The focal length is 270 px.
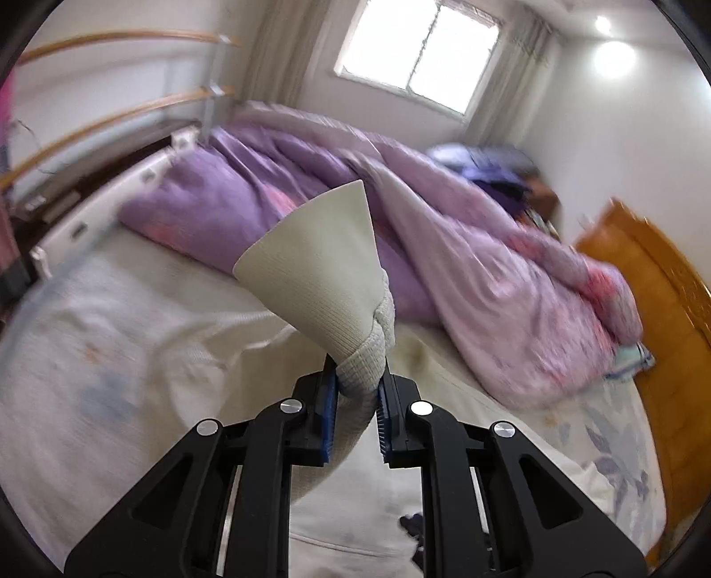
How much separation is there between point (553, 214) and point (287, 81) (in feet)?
8.780

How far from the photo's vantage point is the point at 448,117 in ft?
7.451

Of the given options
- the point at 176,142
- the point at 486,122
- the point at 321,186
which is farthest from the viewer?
the point at 486,122

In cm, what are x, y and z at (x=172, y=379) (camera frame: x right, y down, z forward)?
(-26.5, 13.5, 31.4)

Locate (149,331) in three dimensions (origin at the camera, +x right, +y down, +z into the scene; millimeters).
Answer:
(-332, 72, 346)

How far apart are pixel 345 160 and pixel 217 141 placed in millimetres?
401

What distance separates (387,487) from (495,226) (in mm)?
769

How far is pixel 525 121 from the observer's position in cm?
209.4

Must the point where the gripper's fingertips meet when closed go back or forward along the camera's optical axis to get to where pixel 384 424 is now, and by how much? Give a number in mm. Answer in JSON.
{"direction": "back", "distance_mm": 57}

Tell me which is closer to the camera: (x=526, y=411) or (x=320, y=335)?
(x=320, y=335)

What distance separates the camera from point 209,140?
0.669m

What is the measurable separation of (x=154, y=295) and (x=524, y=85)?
3245 mm

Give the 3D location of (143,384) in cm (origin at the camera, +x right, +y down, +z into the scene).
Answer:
(-30.3, 14.0, 28.6)

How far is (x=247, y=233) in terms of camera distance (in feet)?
1.583

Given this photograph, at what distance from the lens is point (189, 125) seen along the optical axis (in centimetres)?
141.1

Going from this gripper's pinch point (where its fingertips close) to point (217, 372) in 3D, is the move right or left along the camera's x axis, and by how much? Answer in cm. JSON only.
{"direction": "left", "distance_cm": 20.5}

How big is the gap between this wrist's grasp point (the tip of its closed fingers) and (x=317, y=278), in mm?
53

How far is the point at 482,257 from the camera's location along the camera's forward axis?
588 millimetres

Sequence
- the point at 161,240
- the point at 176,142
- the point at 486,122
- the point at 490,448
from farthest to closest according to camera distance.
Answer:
the point at 486,122 > the point at 176,142 > the point at 161,240 > the point at 490,448

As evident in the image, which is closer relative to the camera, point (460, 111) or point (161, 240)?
point (161, 240)

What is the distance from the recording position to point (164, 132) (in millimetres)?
1202

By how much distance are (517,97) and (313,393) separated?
3128 millimetres

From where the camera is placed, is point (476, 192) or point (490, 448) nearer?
point (490, 448)

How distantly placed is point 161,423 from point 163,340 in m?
0.137

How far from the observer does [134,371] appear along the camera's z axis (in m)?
0.291

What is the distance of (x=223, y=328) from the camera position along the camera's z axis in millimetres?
413

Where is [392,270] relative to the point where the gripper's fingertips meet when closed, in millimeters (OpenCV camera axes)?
(74, -67, 409)
